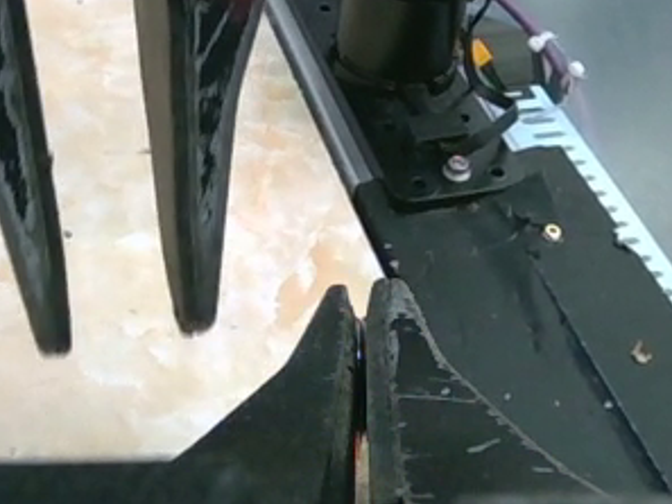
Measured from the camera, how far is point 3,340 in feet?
1.223

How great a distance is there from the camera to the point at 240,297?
404mm

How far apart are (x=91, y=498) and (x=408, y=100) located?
458 mm

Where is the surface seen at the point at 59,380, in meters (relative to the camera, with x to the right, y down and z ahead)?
(-0.101, 0.046, 0.366)

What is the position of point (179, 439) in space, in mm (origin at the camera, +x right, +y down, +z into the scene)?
(-55, 66, 357)

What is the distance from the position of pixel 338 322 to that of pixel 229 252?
294mm

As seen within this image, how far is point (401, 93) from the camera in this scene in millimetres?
484

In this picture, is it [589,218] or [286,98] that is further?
[286,98]

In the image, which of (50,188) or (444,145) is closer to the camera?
(50,188)

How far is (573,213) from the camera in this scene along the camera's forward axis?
0.460 m

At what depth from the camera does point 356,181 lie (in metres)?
0.458

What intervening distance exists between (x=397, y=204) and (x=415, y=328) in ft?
1.045

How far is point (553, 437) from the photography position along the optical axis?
377mm

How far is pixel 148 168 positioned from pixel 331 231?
0.088 m

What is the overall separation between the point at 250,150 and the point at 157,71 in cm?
31.9

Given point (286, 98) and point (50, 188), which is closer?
point (50, 188)

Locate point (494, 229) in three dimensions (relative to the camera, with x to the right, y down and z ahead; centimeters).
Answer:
(7.3, -1.1, 44.7)

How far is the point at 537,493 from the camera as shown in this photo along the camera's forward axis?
0.076 m

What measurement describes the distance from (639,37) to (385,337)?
1.677 feet

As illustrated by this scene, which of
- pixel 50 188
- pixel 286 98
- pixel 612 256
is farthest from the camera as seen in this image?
pixel 286 98

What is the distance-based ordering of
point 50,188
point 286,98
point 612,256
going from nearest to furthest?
point 50,188 < point 612,256 < point 286,98

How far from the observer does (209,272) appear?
144 millimetres

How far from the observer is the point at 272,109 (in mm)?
485
